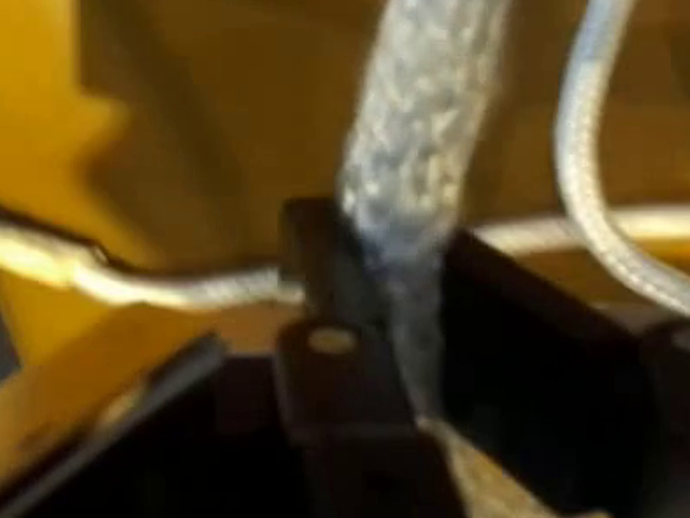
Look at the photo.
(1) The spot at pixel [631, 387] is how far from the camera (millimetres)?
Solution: 131 millimetres
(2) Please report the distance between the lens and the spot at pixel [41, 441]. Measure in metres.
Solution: 0.109 metres
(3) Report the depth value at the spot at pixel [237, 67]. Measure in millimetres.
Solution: 232 millimetres
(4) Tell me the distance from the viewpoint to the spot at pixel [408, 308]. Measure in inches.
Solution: 6.2 inches
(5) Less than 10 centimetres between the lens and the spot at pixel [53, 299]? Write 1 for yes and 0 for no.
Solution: 0
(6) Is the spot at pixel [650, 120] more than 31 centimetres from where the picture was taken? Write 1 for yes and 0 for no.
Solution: 0
